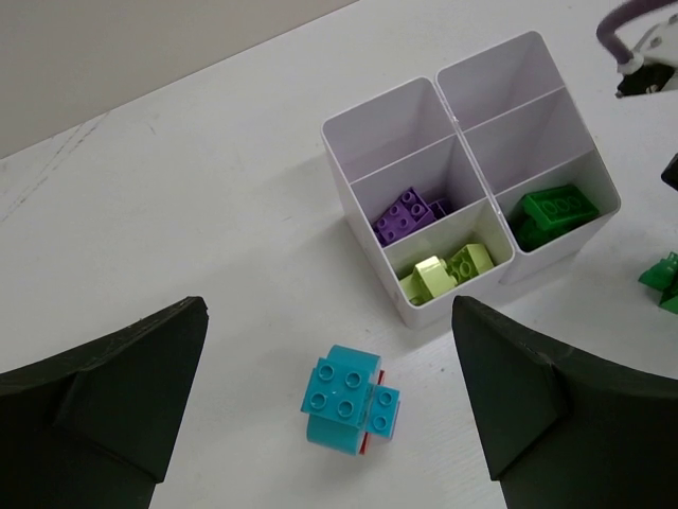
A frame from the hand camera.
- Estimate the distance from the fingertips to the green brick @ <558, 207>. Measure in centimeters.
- approx. 27.2 cm
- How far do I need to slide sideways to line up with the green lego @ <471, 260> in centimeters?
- right by 11.4 cm
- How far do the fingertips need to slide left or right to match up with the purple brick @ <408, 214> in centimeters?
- right by 6.2 cm
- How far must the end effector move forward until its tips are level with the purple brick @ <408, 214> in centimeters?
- approx. 16.8 cm
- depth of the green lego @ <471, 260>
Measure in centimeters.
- approx. 34.5 cm
